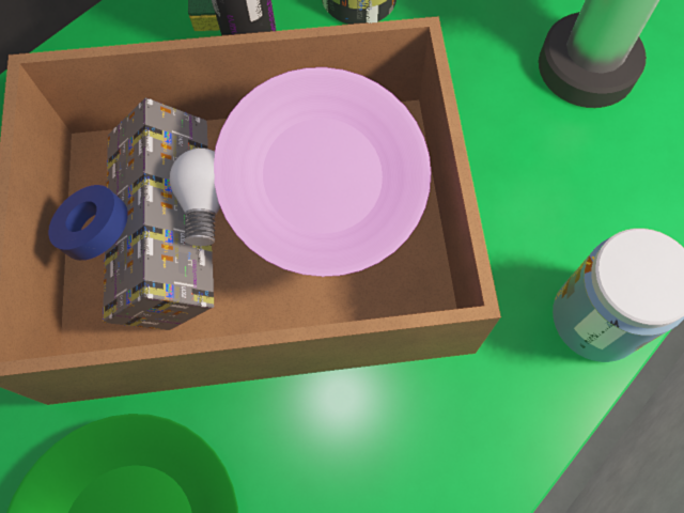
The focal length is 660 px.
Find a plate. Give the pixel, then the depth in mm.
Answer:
[322, 171], 597 mm

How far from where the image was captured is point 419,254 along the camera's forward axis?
2.165 feet

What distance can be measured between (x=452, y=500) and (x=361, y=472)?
8.3 cm

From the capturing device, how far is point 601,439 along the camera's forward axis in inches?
54.29

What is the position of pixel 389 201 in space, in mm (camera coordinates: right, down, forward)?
(43, -50, 592)

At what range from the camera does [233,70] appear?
65.1cm

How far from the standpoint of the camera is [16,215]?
0.575 m

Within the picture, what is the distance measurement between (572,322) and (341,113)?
28.2cm

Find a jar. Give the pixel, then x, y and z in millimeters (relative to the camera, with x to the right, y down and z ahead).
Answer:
(625, 295), at (225, 31, 514)

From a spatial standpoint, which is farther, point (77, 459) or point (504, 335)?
point (504, 335)

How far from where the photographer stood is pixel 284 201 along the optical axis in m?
0.589

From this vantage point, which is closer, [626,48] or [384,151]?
[384,151]

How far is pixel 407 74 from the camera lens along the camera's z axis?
0.685 m

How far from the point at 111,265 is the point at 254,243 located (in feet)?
0.459

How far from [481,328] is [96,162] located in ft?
1.444

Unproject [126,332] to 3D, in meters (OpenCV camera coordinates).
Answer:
(-0.205, 0.073, 0.637)

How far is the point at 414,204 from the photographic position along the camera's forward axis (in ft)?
1.913

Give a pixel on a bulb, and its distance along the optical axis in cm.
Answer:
(197, 193), 56.9 cm

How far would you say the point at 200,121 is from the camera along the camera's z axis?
0.655m
